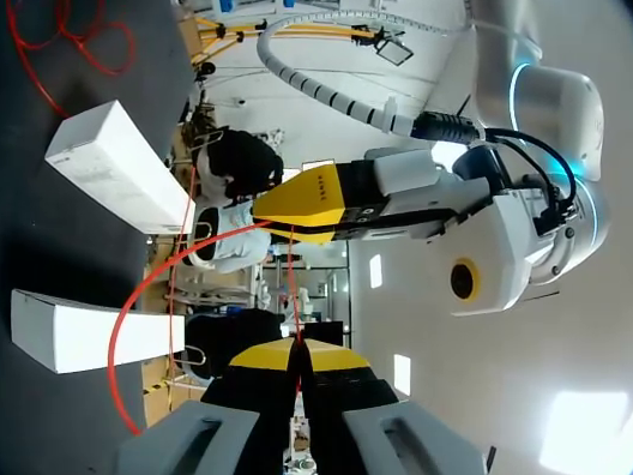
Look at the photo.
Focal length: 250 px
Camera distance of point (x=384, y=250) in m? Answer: I'd say 4.46 meters.
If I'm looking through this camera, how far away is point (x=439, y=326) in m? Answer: 2.47 meters, roughly.
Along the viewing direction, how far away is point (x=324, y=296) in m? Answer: 5.32 meters from the camera.
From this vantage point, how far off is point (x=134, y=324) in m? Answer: It's roughly 0.24 meters from the lens.
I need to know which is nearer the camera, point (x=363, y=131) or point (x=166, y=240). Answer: Point (x=166, y=240) is closer.
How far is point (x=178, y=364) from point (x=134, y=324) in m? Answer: Approximately 1.36 meters.
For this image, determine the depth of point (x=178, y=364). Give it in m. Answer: The camera is 1.24 meters from point (x=178, y=364).
